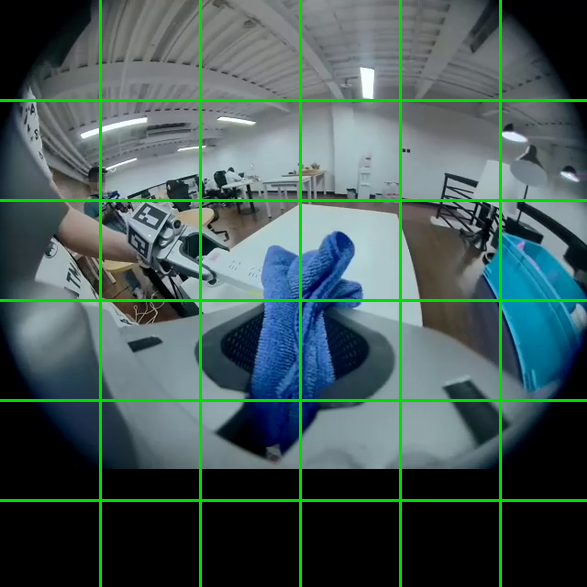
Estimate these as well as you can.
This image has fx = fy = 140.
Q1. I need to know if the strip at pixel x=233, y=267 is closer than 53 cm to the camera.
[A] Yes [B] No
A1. [A]

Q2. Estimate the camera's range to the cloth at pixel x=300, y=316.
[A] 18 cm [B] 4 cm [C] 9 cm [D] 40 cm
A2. [C]

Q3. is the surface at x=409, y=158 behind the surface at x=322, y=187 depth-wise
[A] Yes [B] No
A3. [B]

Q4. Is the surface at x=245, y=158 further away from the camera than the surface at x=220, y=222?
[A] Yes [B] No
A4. [A]

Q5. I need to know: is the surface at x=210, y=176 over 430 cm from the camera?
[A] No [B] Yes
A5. [B]

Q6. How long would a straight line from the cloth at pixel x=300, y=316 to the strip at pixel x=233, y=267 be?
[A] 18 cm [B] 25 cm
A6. [A]

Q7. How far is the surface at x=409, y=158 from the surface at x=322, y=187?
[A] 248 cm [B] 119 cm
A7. [A]

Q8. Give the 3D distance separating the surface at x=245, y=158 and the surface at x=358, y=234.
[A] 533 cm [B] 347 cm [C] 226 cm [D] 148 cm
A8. [A]

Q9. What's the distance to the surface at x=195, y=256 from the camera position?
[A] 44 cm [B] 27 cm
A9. [B]

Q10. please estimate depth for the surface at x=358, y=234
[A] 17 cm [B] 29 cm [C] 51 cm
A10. [C]

